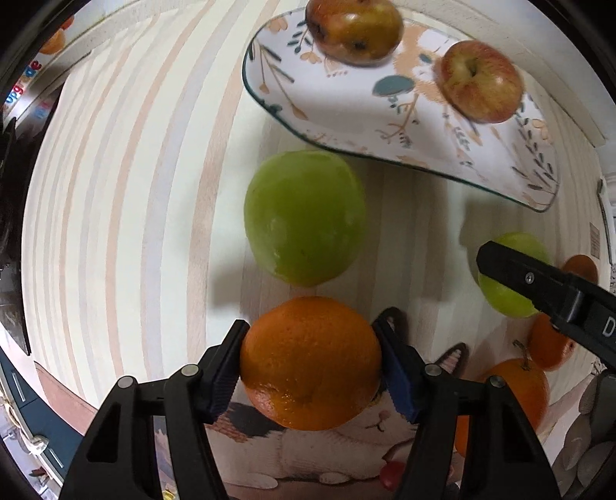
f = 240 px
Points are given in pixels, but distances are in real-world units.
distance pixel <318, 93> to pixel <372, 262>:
0.113m
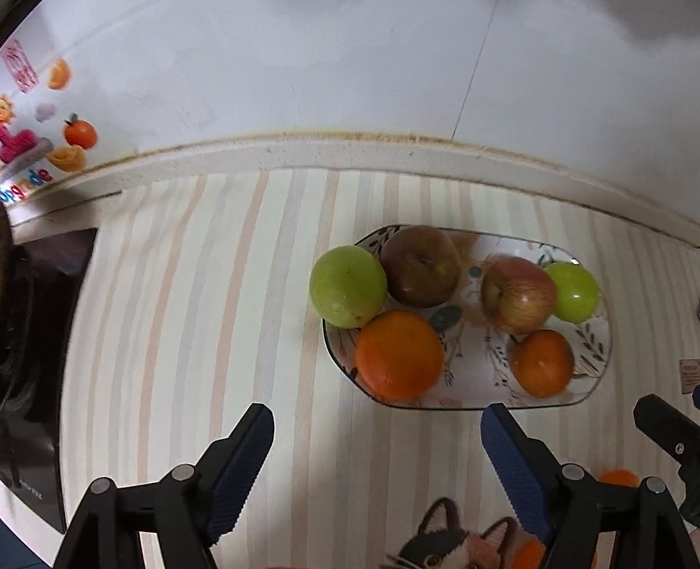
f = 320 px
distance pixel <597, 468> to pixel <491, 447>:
0.261m
